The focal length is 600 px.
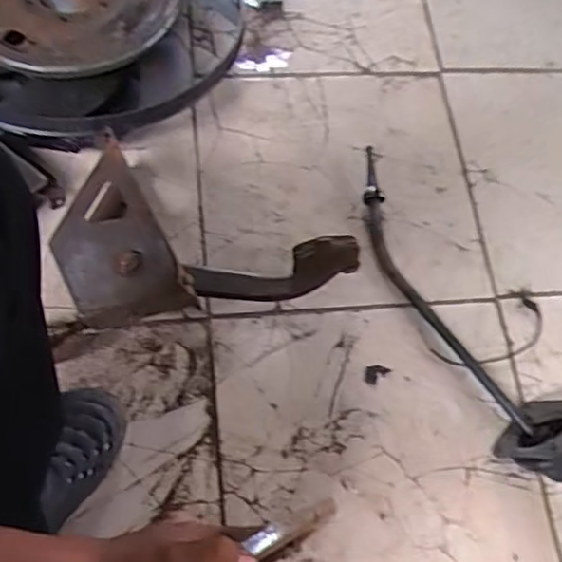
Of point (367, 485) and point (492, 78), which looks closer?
point (367, 485)

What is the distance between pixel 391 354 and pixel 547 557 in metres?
0.306

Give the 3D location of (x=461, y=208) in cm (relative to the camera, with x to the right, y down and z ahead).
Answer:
(26.1, -10.3, 87.8)

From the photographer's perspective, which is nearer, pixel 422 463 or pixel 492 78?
pixel 422 463

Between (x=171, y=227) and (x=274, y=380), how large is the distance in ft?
0.818

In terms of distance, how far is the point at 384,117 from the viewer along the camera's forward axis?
36.03 inches

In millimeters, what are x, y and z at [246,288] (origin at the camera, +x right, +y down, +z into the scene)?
(-41, 10, 727)

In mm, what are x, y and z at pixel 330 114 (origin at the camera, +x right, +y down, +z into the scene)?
(74, -244, 913)

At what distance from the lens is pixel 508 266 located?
0.840 metres

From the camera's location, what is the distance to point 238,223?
0.832 metres

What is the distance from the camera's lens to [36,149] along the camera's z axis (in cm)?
79.0

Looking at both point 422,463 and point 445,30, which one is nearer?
point 422,463

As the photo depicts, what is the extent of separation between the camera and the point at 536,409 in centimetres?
74.9

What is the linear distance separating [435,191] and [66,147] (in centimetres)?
50.9

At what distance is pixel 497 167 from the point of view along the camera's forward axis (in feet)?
2.956

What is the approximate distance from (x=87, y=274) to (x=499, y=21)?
0.717 m

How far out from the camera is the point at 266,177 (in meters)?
0.870

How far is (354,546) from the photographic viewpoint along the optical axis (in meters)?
0.686

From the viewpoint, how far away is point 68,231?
2.425 ft

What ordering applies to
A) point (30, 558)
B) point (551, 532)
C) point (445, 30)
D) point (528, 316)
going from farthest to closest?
point (445, 30) → point (528, 316) → point (551, 532) → point (30, 558)

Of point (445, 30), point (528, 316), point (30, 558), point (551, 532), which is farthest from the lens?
point (445, 30)

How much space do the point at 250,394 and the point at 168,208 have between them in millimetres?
278

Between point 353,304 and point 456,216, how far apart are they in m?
0.209
